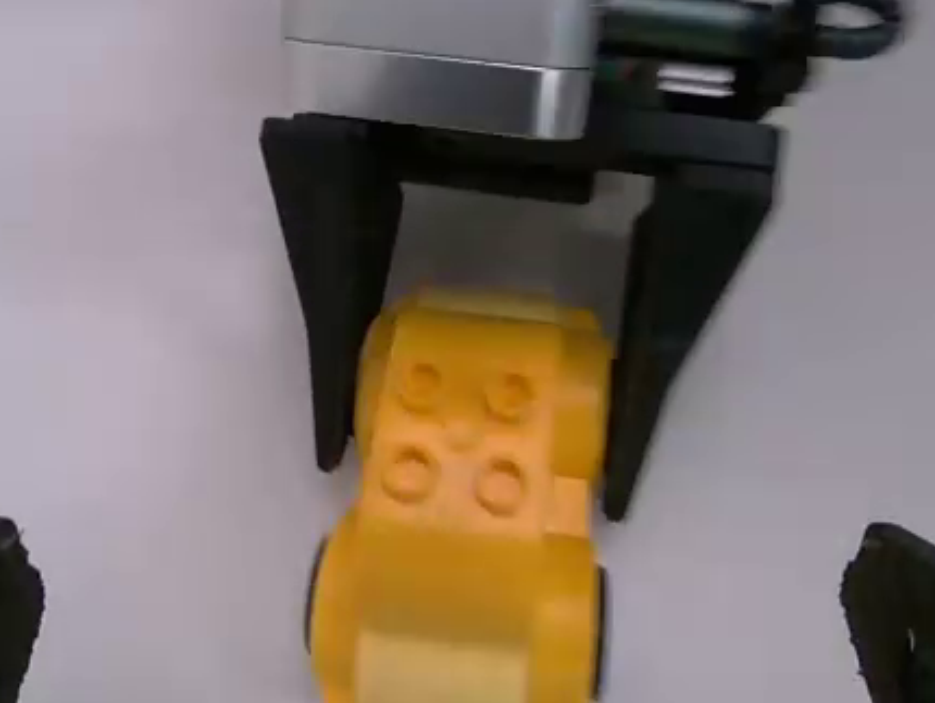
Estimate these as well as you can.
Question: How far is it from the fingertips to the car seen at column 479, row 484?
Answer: 0.067m.

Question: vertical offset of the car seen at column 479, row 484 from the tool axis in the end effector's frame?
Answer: 0.036m down.

